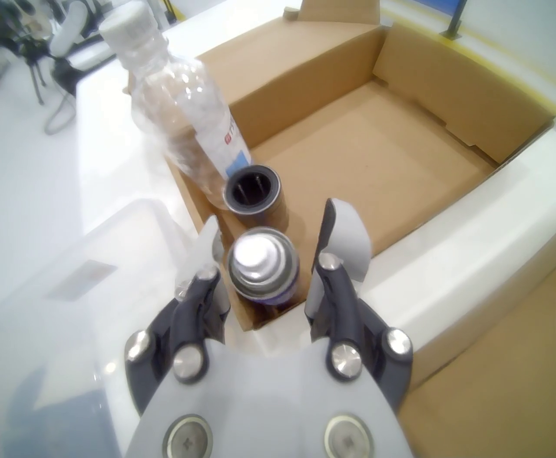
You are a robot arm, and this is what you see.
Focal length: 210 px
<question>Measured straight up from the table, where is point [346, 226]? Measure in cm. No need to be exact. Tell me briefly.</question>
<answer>It's 14 cm up.</answer>
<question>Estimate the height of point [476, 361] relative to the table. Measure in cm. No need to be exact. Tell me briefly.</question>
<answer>Its height is 7 cm.</answer>
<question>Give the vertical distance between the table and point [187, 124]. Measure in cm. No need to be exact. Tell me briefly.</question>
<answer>It's 13 cm up.</answer>
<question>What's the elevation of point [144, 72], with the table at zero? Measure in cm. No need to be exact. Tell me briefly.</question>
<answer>Its height is 16 cm.</answer>
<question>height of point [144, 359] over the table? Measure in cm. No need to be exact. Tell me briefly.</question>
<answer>Its height is 15 cm.</answer>
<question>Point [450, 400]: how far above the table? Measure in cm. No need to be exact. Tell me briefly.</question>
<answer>Its height is 7 cm.</answer>
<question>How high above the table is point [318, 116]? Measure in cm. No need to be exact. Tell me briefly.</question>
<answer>Its height is 0 cm.</answer>
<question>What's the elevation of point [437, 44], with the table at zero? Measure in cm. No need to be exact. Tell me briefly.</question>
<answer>Its height is 7 cm.</answer>
